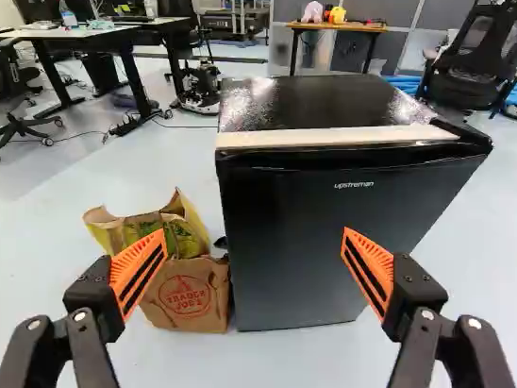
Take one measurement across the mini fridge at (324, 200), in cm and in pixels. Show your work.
Real size: about 43.6 cm
Edges: (223, 205), (454, 195)
Size in the image = sqrt((454 - 223)^2 + (205 - 195)^2) = 231 px
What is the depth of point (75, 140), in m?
1.952
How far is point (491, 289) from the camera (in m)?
0.942
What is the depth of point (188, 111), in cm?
235.3
